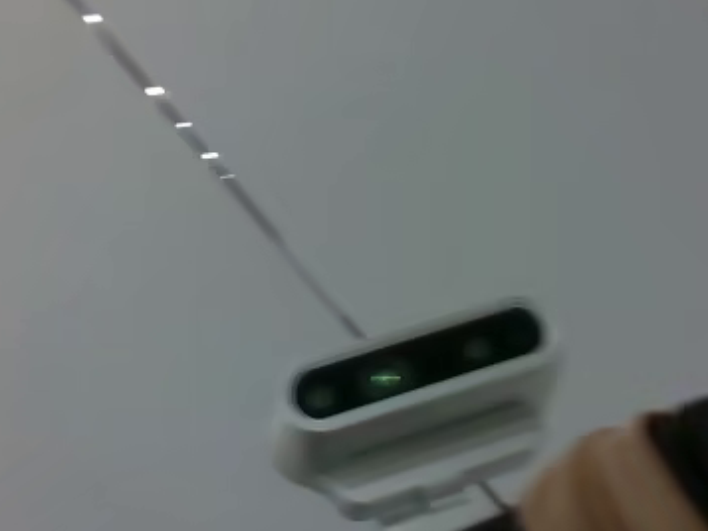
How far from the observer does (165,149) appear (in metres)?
0.738

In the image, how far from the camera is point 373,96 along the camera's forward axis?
73.8 cm

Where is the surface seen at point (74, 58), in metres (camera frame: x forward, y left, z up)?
(0.740, 0.170, 0.126)

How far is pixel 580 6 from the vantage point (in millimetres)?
738

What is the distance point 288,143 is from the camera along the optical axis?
738 mm

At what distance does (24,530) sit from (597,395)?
0.359 metres

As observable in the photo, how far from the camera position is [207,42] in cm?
73.9

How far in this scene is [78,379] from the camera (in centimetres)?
73.7

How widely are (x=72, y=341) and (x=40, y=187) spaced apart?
96 millimetres

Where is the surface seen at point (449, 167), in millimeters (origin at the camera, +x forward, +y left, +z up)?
(737, -59, 60)

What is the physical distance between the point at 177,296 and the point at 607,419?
0.275m

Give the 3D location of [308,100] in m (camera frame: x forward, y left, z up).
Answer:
(0.738, 0.028, 0.102)

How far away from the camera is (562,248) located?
2.414 ft

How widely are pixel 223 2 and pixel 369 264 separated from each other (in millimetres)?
183

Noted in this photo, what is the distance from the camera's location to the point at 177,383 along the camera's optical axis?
0.736m

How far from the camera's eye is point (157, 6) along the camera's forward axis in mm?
740

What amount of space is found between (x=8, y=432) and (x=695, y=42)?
0.482 m

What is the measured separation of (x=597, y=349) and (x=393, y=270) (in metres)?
0.135
